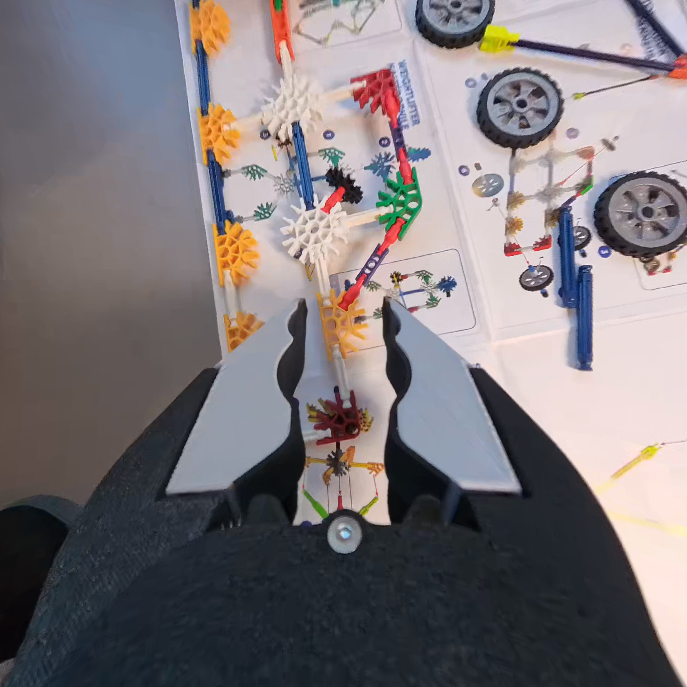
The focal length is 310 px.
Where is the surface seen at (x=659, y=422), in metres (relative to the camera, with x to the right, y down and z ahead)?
(0.156, 0.038, 0.152)

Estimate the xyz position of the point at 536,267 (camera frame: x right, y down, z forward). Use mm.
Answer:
(105, -41, 165)

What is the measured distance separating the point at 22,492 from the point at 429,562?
234 millimetres

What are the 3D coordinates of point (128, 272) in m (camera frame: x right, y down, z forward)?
(-0.127, -0.042, 0.185)

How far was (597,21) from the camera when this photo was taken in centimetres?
17.2

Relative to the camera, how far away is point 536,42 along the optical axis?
169mm

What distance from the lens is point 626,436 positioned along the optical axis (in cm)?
15.3

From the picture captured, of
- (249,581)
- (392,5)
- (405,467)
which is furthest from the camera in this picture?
(392,5)

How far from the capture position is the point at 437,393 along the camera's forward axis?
85mm

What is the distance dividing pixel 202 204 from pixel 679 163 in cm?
26.7

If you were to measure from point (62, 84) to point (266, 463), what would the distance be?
287mm

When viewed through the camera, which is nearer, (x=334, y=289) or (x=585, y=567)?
(x=585, y=567)

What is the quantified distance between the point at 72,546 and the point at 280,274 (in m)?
0.142

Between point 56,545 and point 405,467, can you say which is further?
point 56,545

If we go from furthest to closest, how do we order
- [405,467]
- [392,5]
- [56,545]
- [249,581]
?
[392,5]
[56,545]
[405,467]
[249,581]

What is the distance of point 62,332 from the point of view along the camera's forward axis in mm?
185

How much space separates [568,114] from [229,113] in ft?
0.643

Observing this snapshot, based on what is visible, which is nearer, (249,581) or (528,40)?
(249,581)

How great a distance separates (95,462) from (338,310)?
6.21 inches

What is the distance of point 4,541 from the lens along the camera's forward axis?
0.517 ft

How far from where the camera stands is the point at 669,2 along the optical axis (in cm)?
16.8

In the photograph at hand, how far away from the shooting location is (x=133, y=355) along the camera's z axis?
0.180 meters

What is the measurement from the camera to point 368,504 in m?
0.161
